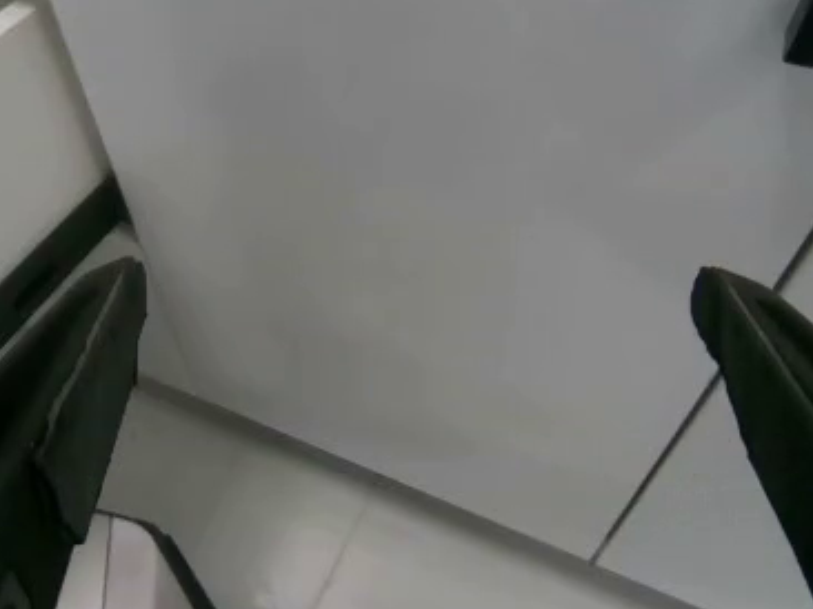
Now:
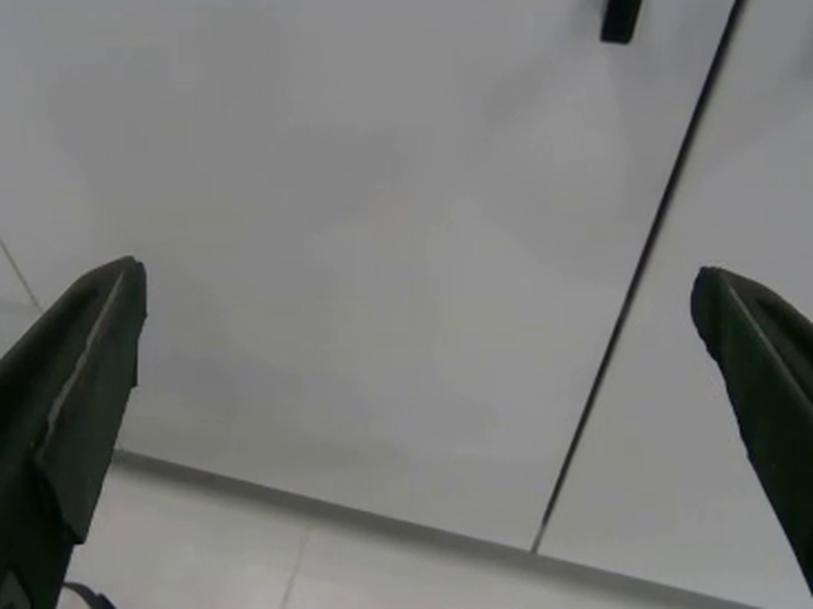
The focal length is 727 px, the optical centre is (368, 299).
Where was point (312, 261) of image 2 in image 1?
[422, 243]
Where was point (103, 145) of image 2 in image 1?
[233, 101]
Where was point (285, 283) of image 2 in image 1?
[391, 261]
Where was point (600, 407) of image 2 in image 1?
[696, 434]
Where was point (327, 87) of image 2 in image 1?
[473, 72]
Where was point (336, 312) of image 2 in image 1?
[437, 297]
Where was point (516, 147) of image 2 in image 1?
[662, 158]
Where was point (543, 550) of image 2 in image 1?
[602, 562]
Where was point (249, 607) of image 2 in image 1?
[300, 567]
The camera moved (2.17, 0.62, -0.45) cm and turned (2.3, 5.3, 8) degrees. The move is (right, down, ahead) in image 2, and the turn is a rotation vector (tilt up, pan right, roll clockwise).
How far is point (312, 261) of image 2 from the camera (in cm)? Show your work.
Same point in image 1: (422, 243)
Lens distortion: small
Corrected for the turn = (422, 243) rotated by (-2.3, -5.3, -8) degrees = (349, 270)
Parallax in x = 349 − 312 = 37 px
Pixels from centre = 349 − 368 = -19 px
Depth = (focal length × move right − pixels from centre × move ahead) ÷ parallax = (727 × 2.17 − (-19) × (-0.45)) ÷ 37 = (1577.59 − 8.55) ÷ 37 = 1569.04 ÷ 37 = 42.4 cm
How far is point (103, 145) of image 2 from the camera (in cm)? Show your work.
Same point in image 1: (233, 101)
Lens distortion: small
Corrected for the turn = (233, 101) rotated by (-2.3, -5.3, -8) degrees = (139, 153)
Parallax in x = 139 − 103 = 36 px
Pixels from centre = 139 − 368 = -229 px
Depth = (focal length × move right − pixels from centre × move ahead) ÷ parallax = (727 × 2.17 − (-229) × (-0.45)) ÷ 36 = (1577.59 − 103.05) ÷ 36 = 1474.54 ÷ 36 = 41.0 cm
